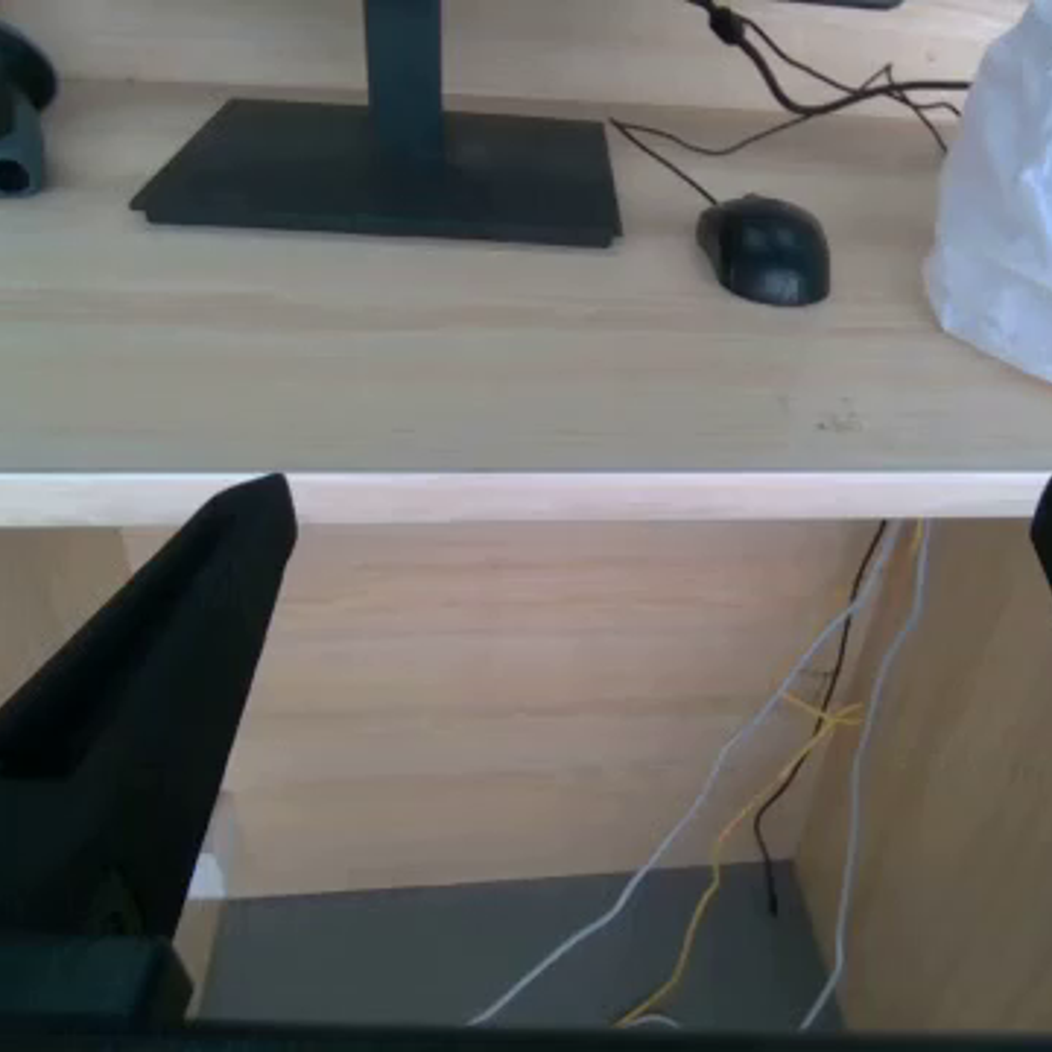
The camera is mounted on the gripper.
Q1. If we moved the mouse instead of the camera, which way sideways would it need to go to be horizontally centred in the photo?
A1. left

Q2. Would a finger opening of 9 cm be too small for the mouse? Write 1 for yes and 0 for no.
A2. 0

